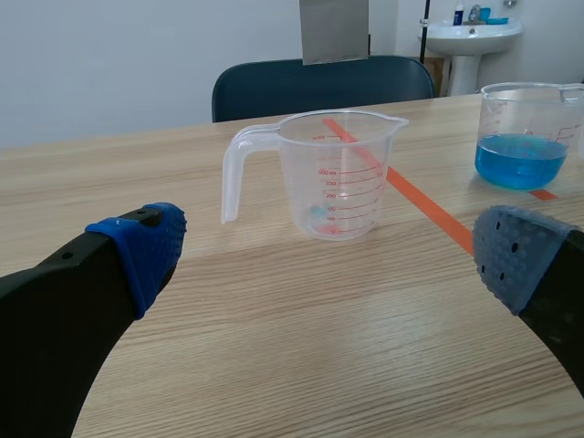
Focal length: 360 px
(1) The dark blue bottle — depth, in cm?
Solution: 221.8
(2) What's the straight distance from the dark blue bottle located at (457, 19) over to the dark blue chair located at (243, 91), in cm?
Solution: 216.5
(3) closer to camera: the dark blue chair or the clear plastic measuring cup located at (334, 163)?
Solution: clear plastic measuring cup
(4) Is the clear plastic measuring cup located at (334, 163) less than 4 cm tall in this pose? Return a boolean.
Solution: False
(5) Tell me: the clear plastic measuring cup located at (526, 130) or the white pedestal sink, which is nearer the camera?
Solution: clear plastic measuring cup
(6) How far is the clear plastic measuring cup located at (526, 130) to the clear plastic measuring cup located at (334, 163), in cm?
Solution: 20.4
